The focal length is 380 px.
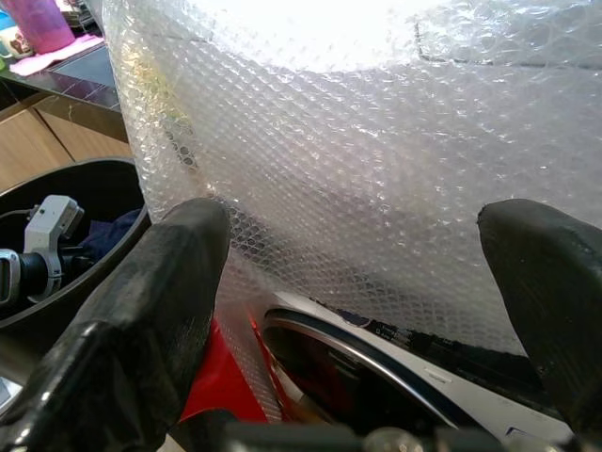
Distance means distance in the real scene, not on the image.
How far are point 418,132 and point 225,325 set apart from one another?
0.39m

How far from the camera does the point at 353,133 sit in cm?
18.8

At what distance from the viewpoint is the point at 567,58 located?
0.405ft

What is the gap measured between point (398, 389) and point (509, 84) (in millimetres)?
347

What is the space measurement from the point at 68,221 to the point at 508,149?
391mm

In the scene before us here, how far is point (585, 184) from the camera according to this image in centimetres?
14.2

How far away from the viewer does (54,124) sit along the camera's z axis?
3.504 feet

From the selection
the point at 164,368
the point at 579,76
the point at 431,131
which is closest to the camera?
the point at 164,368

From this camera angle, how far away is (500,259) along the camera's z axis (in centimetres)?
9.0

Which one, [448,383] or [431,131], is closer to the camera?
[431,131]

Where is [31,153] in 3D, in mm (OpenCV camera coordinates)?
(-814, -204, 1141)

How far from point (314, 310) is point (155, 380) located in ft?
1.12

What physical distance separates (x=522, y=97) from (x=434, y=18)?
1.72 inches

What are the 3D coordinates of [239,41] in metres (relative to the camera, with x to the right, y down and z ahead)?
(-0.034, -0.097, 0.206)

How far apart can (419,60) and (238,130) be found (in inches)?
5.13

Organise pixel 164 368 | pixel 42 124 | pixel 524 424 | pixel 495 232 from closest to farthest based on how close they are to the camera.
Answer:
1. pixel 164 368
2. pixel 495 232
3. pixel 524 424
4. pixel 42 124

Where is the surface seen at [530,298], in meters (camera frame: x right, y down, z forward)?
(0.048, 0.016, 0.079)

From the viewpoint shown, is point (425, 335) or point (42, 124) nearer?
point (425, 335)

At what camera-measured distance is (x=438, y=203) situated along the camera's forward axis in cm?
18.3

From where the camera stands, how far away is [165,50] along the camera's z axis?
254 millimetres

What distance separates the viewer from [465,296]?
0.21m

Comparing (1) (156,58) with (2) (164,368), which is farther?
(1) (156,58)

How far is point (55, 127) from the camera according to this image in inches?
42.62
